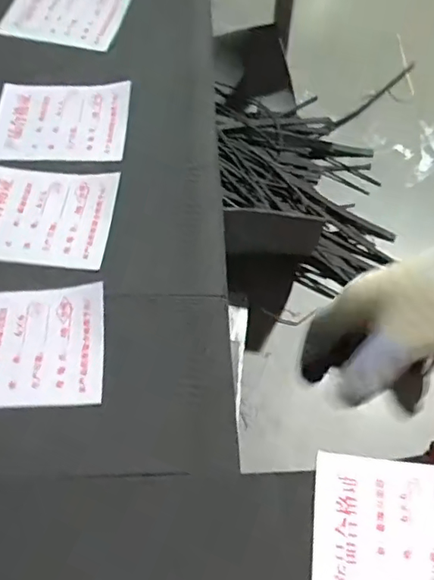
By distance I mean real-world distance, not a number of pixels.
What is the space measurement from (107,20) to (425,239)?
3.897 feet

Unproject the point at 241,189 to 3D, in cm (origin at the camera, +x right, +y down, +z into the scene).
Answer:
(6.4, -25.8, 136.1)

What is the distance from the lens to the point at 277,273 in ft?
4.576

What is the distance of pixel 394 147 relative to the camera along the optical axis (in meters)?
1.584

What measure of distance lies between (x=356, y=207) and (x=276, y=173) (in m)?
0.246

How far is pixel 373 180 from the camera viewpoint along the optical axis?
1.544 meters

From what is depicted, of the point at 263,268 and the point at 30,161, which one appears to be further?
the point at 263,268

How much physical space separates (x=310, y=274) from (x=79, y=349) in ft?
3.668

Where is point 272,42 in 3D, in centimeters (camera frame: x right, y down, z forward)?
(15.7, -70.1, 150.2)

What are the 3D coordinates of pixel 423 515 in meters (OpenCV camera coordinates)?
(0.111, 0.121, 0.291)

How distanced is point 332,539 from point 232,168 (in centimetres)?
119.3

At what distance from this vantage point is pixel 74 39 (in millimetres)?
459

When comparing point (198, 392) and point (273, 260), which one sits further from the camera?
point (273, 260)

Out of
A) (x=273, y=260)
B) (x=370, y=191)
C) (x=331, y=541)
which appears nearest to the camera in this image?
(x=331, y=541)

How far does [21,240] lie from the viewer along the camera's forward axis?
0.368 m

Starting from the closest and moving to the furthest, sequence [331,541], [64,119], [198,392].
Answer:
1. [331,541]
2. [198,392]
3. [64,119]

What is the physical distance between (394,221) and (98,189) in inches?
48.69

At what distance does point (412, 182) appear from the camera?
1.577m

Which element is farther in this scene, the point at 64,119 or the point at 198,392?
the point at 64,119

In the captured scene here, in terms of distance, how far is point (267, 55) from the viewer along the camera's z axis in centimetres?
150.3

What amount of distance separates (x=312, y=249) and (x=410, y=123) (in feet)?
1.925

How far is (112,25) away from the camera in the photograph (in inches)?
18.19

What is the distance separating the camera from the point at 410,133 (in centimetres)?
159.6
